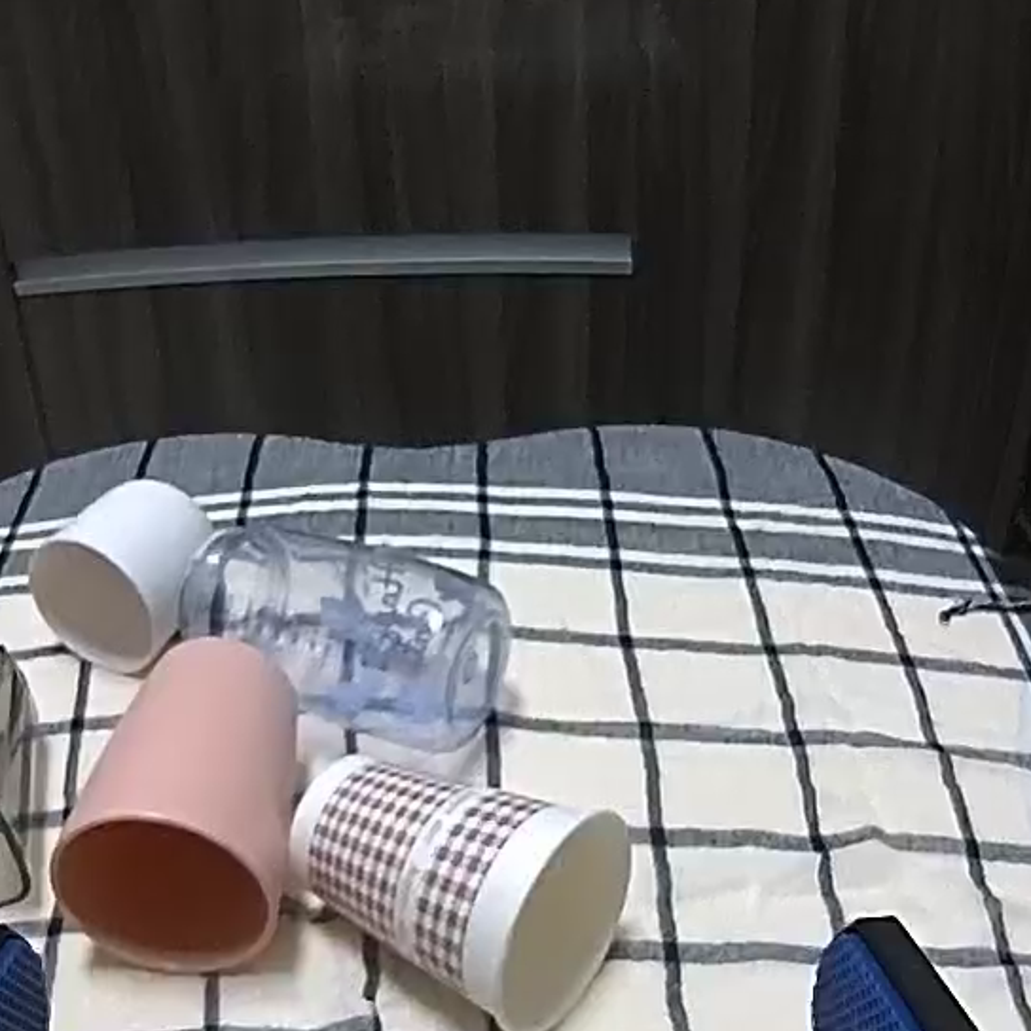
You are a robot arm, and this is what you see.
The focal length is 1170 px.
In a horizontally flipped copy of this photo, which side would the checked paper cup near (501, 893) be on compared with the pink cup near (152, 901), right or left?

left

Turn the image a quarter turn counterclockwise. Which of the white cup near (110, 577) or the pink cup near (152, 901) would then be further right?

the pink cup

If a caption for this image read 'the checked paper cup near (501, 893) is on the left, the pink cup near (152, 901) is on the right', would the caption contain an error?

yes

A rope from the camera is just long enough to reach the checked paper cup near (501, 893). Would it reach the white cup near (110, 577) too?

no

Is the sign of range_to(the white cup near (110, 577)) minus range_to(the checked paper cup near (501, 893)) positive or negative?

positive

